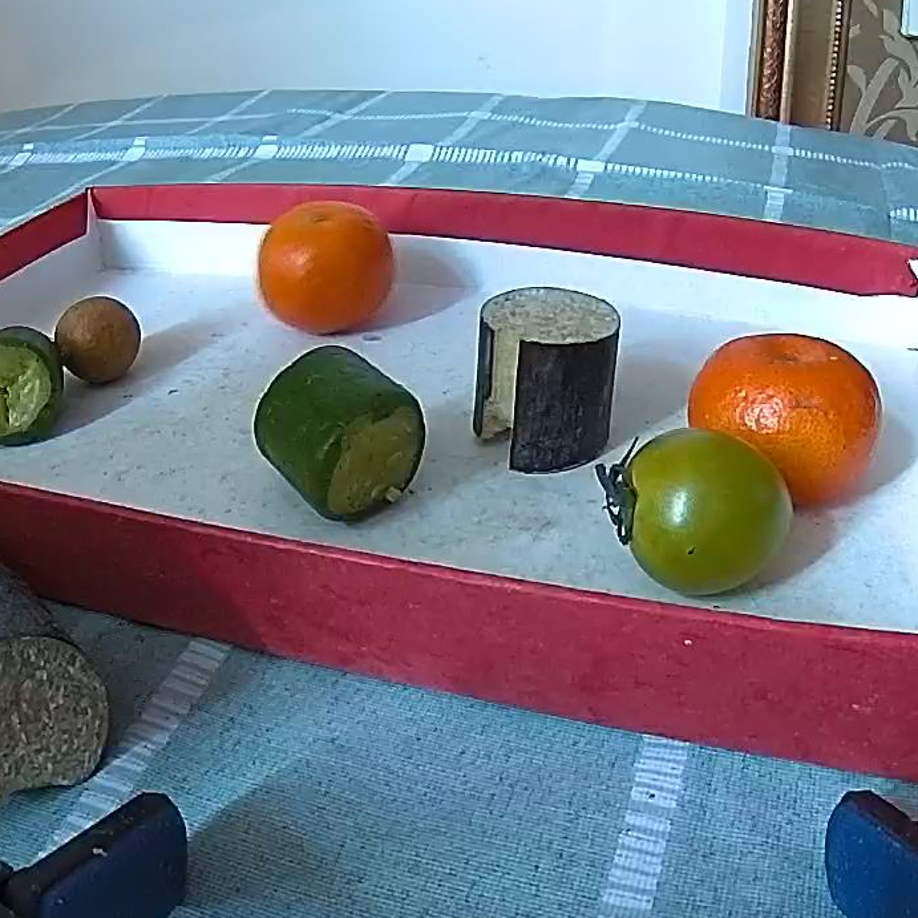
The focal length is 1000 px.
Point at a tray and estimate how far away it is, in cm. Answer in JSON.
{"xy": [882, 646], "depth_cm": 14.3}
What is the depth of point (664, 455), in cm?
19.1
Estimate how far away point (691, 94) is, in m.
0.825
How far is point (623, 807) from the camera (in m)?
0.161
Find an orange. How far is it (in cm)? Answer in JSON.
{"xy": [800, 400], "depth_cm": 21.0}
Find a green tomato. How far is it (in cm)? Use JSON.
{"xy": [698, 502], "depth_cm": 18.6}
